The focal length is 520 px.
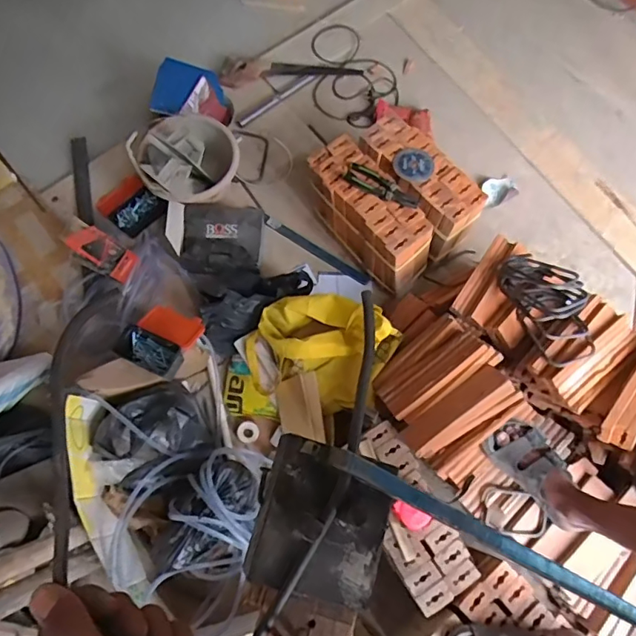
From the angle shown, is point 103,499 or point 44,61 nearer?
point 103,499

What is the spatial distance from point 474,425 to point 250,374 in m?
0.541

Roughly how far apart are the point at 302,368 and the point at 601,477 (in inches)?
26.79

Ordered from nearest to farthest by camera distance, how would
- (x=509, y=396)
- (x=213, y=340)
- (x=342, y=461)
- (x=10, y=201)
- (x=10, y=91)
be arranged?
(x=342, y=461), (x=509, y=396), (x=213, y=340), (x=10, y=201), (x=10, y=91)

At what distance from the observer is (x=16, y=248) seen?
1.410 metres

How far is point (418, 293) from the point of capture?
1.352 m

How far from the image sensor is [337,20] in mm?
1666

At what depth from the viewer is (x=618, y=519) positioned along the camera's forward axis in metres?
0.851

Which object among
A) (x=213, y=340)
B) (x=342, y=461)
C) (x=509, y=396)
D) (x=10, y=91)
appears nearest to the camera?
(x=342, y=461)

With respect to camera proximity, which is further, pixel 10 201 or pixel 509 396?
pixel 10 201

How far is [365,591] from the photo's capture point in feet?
1.062

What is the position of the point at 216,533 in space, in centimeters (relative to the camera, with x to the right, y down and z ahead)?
(-19.6, 41.8, 100.0)

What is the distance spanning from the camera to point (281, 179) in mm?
1547

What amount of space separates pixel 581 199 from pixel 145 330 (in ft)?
4.159

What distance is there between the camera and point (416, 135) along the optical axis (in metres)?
1.285

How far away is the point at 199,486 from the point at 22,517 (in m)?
0.441

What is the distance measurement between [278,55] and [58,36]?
74.7 cm

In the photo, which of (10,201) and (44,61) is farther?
(44,61)

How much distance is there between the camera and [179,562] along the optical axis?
1.011 metres

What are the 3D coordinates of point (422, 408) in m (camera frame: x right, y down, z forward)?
(0.216, 0.187, 1.057)

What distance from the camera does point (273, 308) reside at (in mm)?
1245

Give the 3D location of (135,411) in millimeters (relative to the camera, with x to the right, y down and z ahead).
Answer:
(-397, 202, 1124)

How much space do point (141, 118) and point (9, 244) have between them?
1.732 feet
